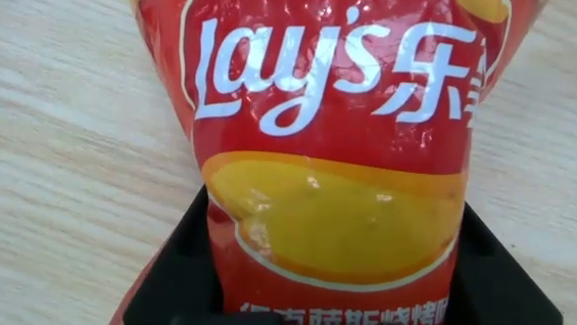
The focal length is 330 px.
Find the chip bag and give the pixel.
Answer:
(330, 107)

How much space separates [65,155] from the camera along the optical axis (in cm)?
17.0

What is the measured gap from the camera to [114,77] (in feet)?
0.578

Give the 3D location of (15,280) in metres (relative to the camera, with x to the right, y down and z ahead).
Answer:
(-0.128, 0.055, 0.162)

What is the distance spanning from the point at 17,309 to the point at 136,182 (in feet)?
0.257

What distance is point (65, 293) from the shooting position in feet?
0.523

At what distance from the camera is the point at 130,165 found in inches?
6.59

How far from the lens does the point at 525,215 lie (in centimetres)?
15.4

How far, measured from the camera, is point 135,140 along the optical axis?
0.169m

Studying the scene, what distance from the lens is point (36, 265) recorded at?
16.2cm

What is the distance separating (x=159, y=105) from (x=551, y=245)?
0.198 m

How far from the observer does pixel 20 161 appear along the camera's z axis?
0.171 m

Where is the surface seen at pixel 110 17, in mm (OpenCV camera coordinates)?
(-93, -76, 182)

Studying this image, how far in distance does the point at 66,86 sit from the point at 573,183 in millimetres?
253
